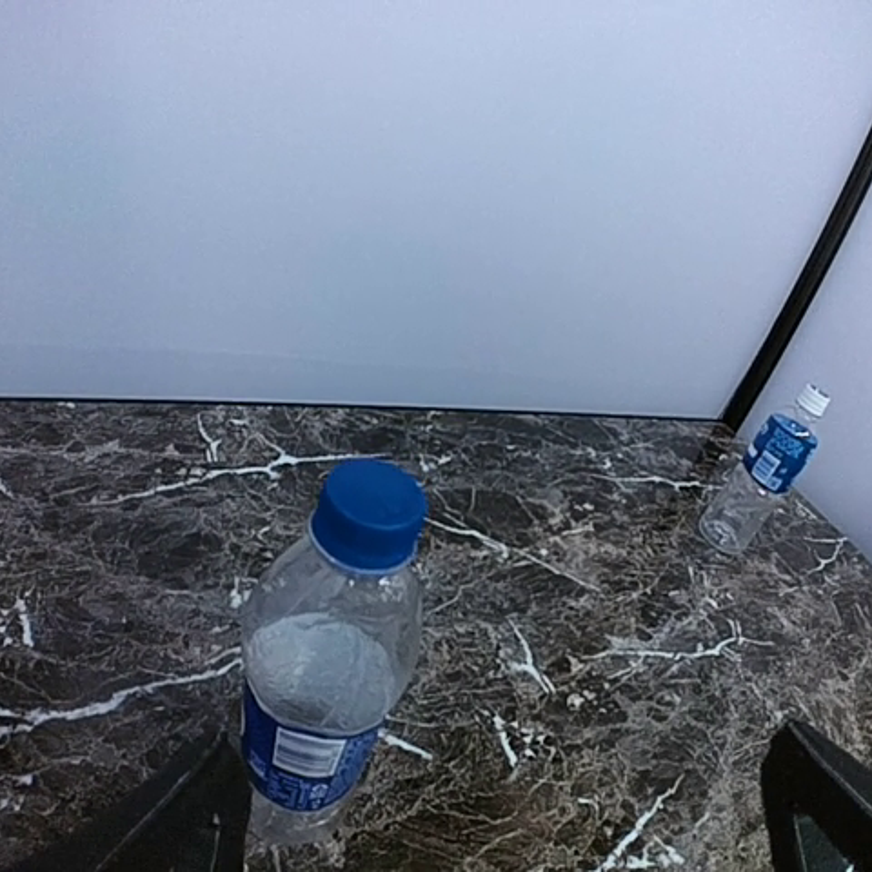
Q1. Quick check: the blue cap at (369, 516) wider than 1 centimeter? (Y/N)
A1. Y.

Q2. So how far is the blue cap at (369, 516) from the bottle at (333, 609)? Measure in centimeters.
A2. 3.3 centimeters or so.

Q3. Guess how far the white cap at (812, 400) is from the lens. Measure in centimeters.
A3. The white cap at (812, 400) sits about 58.5 centimeters away.

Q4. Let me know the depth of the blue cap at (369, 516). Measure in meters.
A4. About 0.166 meters.

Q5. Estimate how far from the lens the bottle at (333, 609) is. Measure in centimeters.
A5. 17.5 centimeters.

